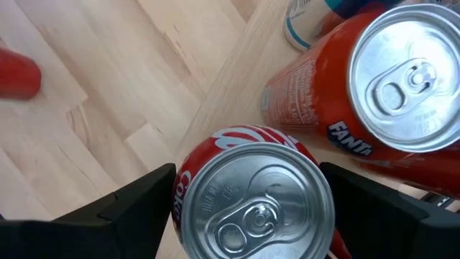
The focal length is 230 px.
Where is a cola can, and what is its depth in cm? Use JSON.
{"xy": [248, 198], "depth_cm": 7.9}
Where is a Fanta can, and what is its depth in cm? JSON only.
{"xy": [359, 94], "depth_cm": 8.4}
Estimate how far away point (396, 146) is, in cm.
8.5
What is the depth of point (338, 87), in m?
0.09
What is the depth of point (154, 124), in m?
0.34
